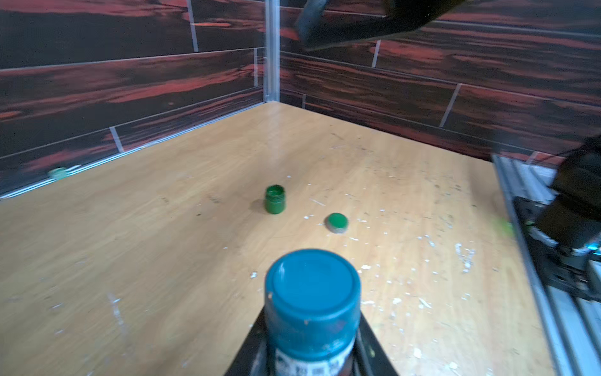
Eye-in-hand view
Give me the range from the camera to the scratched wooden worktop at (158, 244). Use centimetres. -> 28.8
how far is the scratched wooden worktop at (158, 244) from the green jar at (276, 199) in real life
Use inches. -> 6.6
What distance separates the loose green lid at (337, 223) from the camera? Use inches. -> 12.8
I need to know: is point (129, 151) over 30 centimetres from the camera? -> yes
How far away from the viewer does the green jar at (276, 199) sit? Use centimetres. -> 33.2
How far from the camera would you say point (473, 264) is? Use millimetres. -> 295
